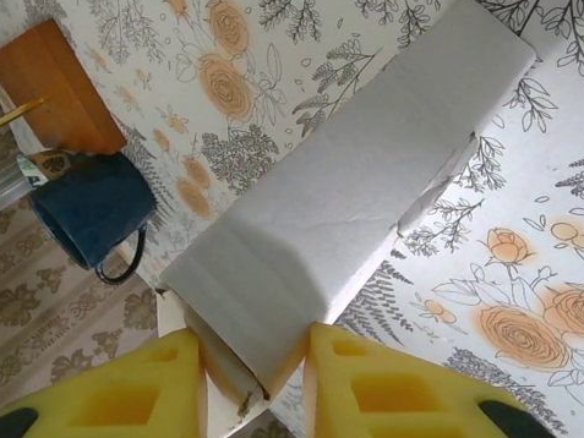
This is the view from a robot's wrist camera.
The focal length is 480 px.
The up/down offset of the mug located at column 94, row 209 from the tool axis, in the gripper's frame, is 14 centimetres down.
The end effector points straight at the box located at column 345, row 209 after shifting 2 centimetres right and 2 centimetres up.
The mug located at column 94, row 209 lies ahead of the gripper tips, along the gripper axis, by 30 centimetres.
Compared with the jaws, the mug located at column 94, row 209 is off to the left.
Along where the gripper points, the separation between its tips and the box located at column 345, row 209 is 2 centimetres.
